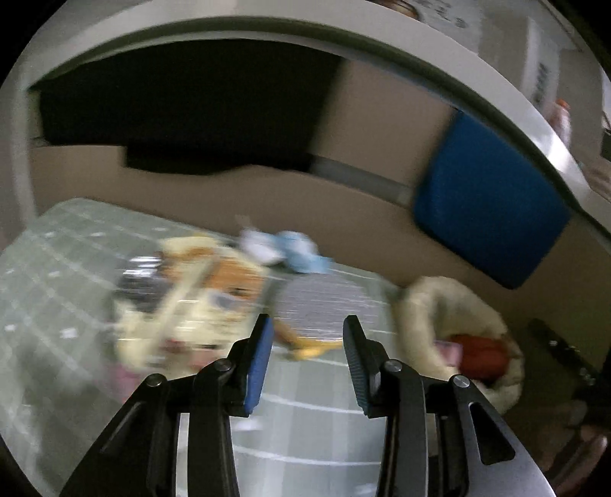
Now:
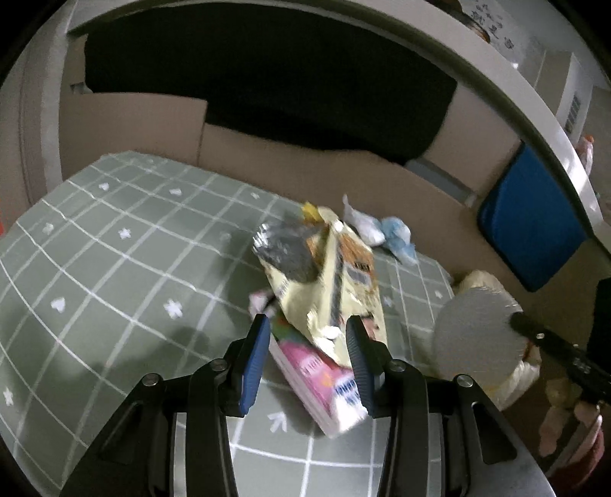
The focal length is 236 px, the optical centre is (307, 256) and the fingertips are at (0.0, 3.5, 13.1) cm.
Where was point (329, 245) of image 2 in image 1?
[186, 274]
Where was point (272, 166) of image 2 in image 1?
[178, 198]
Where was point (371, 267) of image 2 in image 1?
[254, 289]
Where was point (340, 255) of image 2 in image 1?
[202, 283]
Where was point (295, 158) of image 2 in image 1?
[195, 187]
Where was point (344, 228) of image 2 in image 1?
[230, 251]
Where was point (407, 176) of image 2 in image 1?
[314, 183]
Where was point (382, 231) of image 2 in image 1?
[278, 248]
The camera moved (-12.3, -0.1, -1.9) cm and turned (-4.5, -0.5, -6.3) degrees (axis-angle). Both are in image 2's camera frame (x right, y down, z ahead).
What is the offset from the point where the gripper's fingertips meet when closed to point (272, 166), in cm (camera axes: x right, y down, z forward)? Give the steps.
In image 1: (178, 198)
Lens distortion: too large to triangulate
Estimated depth ~ 31.4 cm
Right of the camera ~ -5.0 cm
Down from the camera ~ -12.8 cm
From the fingertips = (right, down, depth) - fingertips = (-5.0, -12.8, 31.4) - (0.0, 3.5, 13.1) = (-5.0, -16.3, 18.3) cm
Between the fingers? no
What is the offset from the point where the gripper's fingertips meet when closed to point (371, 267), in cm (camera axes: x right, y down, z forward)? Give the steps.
In image 1: (254, 289)
Lens distortion: small
Corrected for the turn = (254, 289) rotated by (4.5, 0.5, 6.3) degrees = (254, 264)
Parallax in x = 254 - 371 = -117 px
Pixels from centre = 254 - 307 = -53 px
Depth = (focal length * move right - pixels from centre * move ahead) / parallax = (236 * (-12.3) - (-53) * (-1.9)) / (-117) = (-2902.8 - 100.7) / (-117) = -3003.5 / (-117) = 25.7 cm
Right of the camera ~ 7.2 cm
Down from the camera ~ 1.2 cm
From the fingertips = (right, down, depth) - fingertips = (7.2, 1.2, 25.7) - (0.0, 3.5, 13.1) = (7.2, -2.3, 12.6) cm
Between the fingers? no
